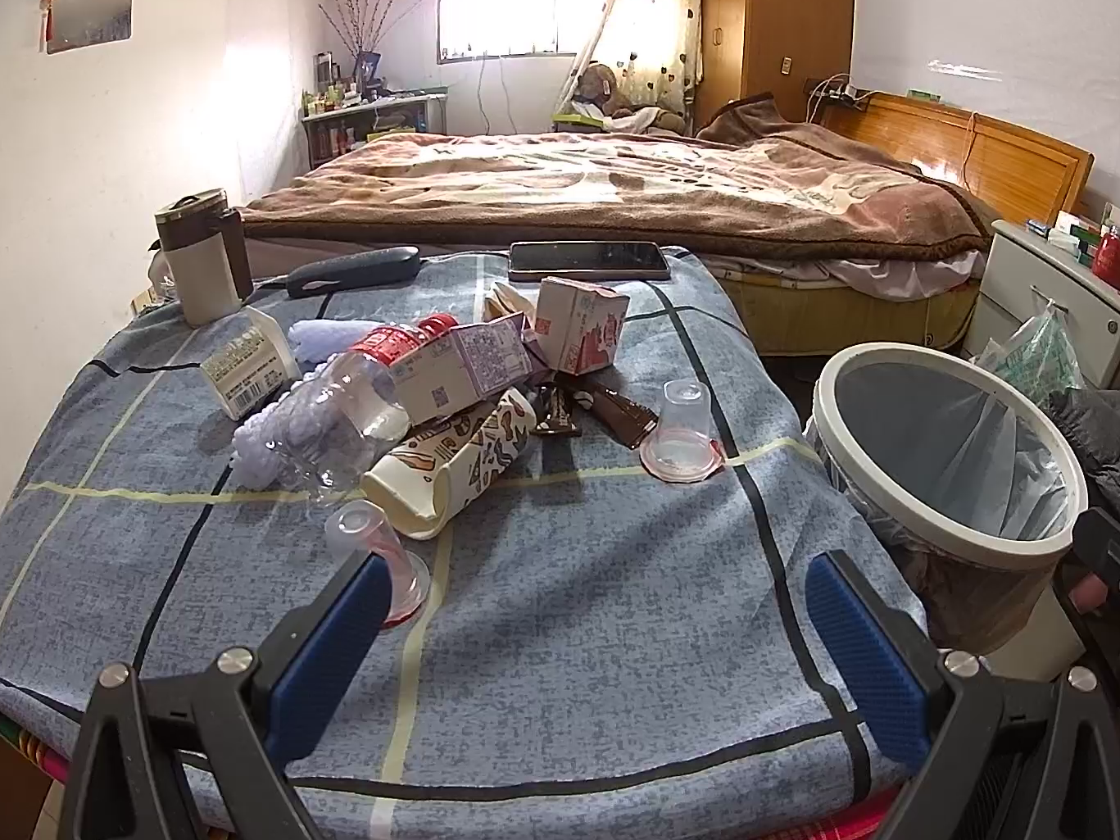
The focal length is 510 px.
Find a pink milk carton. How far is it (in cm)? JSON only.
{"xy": [579, 333], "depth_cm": 28.5}
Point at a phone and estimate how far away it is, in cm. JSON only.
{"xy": [587, 260], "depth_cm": 49.1}
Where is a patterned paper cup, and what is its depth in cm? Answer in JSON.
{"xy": [456, 469], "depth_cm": 19.6}
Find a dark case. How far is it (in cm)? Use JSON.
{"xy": [354, 272], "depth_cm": 44.8}
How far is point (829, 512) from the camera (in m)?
0.241
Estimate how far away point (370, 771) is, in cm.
12.4
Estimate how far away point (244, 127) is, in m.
1.499
